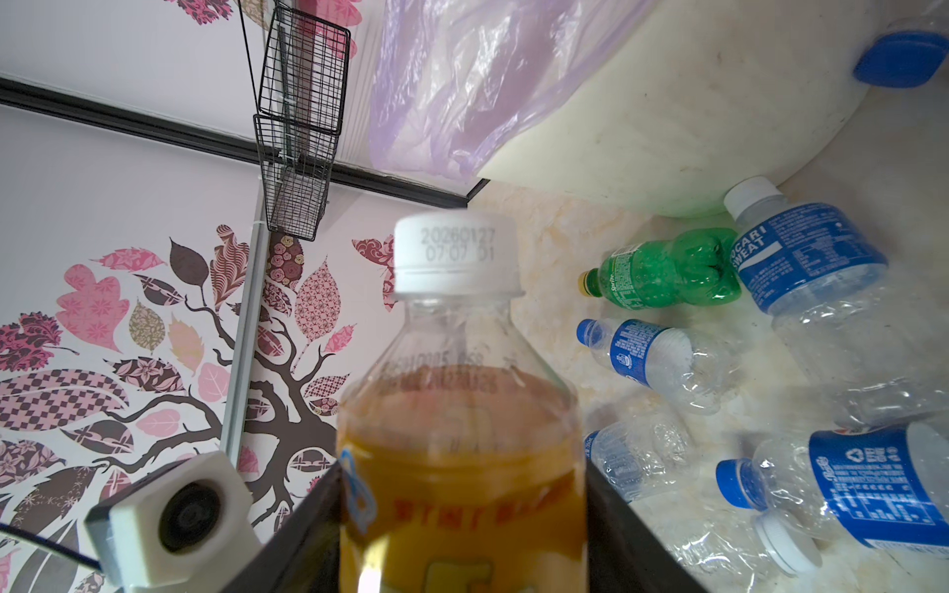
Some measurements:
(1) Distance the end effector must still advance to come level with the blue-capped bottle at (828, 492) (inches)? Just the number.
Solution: 2.1
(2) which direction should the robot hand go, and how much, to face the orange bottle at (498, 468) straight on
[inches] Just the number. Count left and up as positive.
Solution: (-0.3, 1.2)
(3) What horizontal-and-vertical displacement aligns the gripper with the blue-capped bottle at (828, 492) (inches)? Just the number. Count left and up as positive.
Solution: (-8.2, -3.8)
